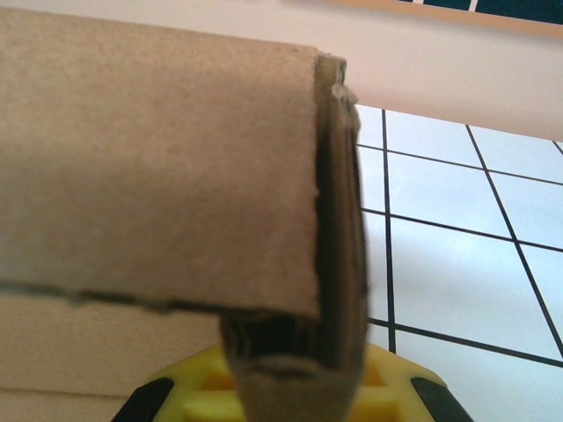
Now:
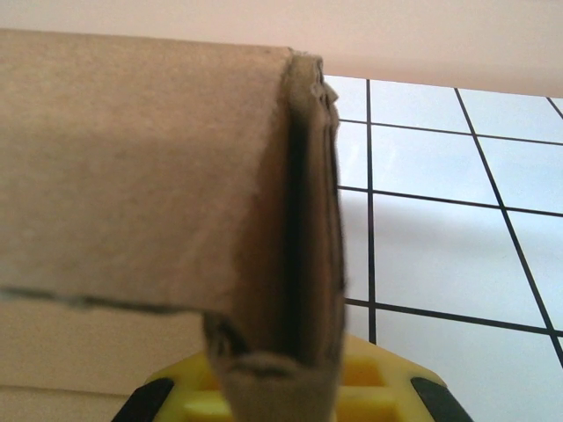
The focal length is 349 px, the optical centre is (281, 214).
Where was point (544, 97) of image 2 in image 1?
[551, 140]
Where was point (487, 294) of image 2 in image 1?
[503, 324]
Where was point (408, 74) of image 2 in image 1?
[421, 108]
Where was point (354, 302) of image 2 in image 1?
[371, 322]
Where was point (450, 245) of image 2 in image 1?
[465, 273]
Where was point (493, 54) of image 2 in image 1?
[503, 96]
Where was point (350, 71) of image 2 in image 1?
[365, 101]
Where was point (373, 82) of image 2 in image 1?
[387, 113]
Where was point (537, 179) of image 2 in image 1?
[547, 216]
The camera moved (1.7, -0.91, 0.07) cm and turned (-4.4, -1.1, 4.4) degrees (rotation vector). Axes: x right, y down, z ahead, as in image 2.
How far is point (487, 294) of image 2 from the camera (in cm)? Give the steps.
Match in image 1: (503, 324)
Lens distortion: small
Without the rotation = (503, 324) rotated by (4.4, 1.1, -4.4) degrees = (515, 279)
Shift in x = 515 - 487 = 28 px
Pixels from centre = 515 - 281 = 234 px
Depth = (focal length * move right - pixels from centre * move ahead) / shift = (349 * 1.7 - 234 * 0.07) / 28 = (593.3 - 16.38) / 28 = 576.92 / 28 = 20.6 cm
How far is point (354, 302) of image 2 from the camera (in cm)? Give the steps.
Match in image 1: (371, 322)
Lens distortion: small
Without the rotation = (371, 322) rotated by (4.4, 1.1, -4.4) degrees = (383, 286)
Shift in x = 383 - 354 = 29 px
Pixels from centre = 383 - 281 = 102 px
Depth = (focal length * move right - pixels from centre * move ahead) / shift = (349 * 1.7 - 102 * 0.07) / 29 = (593.3 - 7.14) / 29 = 586.16 / 29 = 20.2 cm
